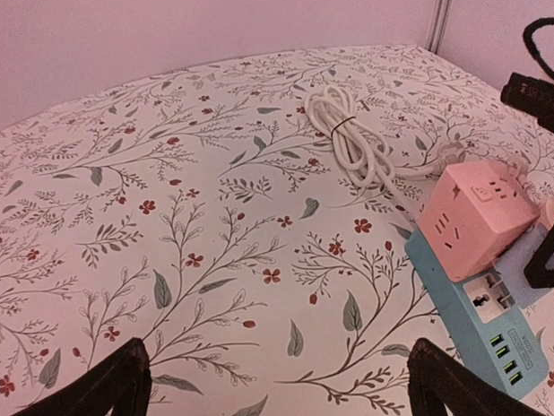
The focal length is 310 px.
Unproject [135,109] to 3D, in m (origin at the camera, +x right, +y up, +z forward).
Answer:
(-0.205, 0.142, 0.397)

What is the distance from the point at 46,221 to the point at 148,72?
33.6cm

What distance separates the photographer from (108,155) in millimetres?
324

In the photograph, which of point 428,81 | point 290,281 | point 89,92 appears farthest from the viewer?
point 428,81

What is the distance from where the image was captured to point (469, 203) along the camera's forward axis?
16.0 centimetres

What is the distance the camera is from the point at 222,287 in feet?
0.718

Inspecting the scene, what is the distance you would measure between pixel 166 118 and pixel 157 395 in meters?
0.328

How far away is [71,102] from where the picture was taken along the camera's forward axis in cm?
42.5

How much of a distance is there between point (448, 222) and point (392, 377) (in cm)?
11.0

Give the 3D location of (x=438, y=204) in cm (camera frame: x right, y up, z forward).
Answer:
(11.0, 0.2, 18.8)

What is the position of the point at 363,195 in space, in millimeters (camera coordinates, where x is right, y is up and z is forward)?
(84, 12, 288)

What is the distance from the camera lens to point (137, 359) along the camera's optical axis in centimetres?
8.5

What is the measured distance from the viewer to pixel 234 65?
0.501 m

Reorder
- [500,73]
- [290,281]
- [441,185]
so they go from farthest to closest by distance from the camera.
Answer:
[500,73] → [290,281] → [441,185]

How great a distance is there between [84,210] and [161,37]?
1.118 ft

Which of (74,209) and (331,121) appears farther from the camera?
(331,121)

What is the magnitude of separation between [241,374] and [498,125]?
523mm

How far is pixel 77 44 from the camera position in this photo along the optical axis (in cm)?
37.5

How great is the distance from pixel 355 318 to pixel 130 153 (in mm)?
294

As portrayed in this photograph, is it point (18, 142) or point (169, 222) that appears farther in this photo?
point (18, 142)

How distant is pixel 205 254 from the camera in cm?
23.8

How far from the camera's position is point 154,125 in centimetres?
36.5

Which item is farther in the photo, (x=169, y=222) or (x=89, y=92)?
(x=89, y=92)
